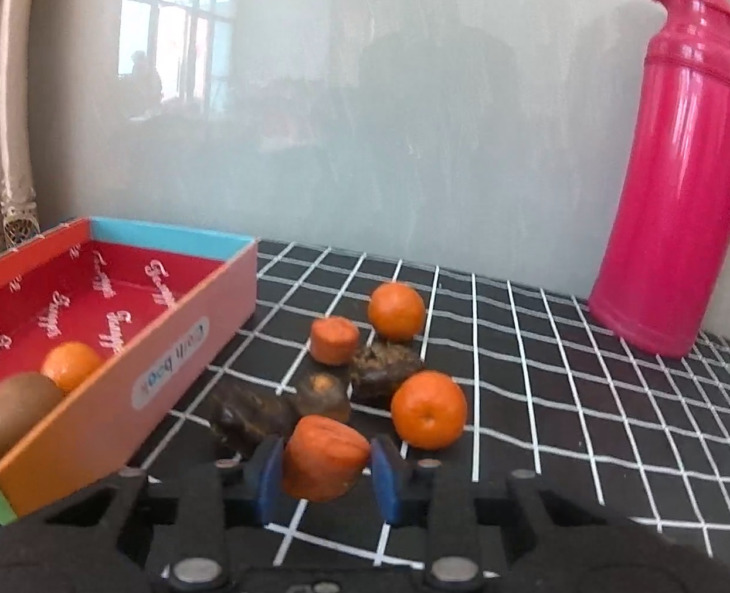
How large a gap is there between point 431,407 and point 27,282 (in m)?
0.30

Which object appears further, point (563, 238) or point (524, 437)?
point (563, 238)

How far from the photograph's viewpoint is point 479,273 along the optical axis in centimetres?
48.7

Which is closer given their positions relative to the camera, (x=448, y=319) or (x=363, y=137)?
(x=448, y=319)

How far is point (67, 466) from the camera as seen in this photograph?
129 mm

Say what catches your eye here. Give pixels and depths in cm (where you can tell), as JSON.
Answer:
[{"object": "orange carrot chunk", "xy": [324, 463], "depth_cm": 12.5}, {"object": "tangerine", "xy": [72, 364], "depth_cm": 18.2}, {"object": "tall pink thermos jug", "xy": [691, 179]}, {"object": "colourful cardboard box", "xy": [175, 366], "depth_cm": 21.0}, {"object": "brown kiwi", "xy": [10, 413], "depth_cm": 13.1}]

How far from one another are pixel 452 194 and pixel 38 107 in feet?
2.03

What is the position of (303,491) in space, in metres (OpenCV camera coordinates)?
(-0.019, 0.061, 0.125)

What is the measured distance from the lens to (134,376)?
6.77 inches

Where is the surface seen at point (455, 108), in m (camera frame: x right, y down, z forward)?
(0.097, -0.199, 0.425)

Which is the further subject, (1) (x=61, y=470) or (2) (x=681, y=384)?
(2) (x=681, y=384)

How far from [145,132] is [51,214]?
0.24 m

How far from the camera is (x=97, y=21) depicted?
0.43m

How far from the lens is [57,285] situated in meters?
0.29

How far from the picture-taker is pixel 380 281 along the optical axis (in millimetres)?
406

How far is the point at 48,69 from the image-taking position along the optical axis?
0.46 meters

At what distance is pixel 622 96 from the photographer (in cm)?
37.8

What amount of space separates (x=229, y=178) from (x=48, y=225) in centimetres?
35.2
